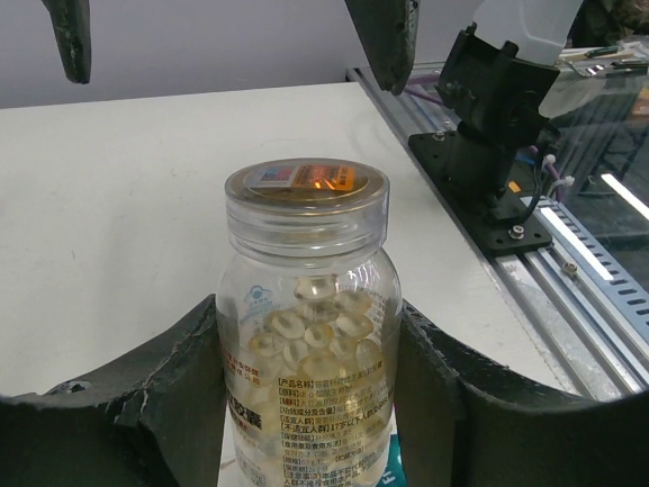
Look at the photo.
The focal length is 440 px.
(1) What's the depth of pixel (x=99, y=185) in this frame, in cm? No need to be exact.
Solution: 44
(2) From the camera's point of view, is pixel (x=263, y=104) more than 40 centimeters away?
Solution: yep
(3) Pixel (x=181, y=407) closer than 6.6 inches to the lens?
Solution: yep
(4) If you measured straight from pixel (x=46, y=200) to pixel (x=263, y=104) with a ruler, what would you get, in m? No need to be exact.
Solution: 0.28
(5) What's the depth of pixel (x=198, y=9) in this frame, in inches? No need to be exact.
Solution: 22
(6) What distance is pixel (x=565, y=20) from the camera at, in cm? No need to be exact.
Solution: 34
